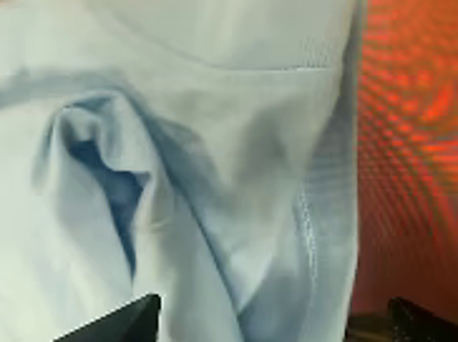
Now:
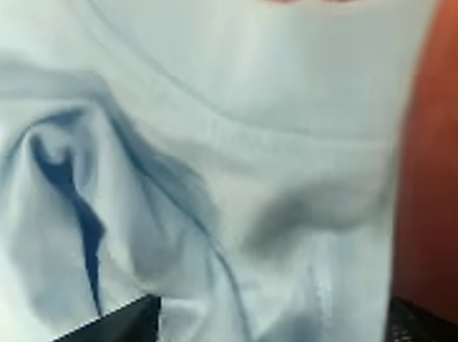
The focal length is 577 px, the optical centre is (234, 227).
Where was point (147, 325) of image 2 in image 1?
on the gripper
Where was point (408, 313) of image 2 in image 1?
on the gripper
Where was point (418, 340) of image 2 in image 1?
on the gripper
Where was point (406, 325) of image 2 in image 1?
on the gripper
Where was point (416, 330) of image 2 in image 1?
on the gripper
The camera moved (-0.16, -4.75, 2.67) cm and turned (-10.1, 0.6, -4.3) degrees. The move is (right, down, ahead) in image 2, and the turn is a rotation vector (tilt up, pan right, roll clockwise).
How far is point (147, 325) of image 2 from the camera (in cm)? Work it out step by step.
Match in image 1: it moves with the camera, so can't triangulate
Estimated depth ≈ 15.2 cm
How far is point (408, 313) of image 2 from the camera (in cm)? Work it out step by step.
Match in image 1: it moves with the camera, so can't triangulate
Estimated depth ≈ 14.8 cm
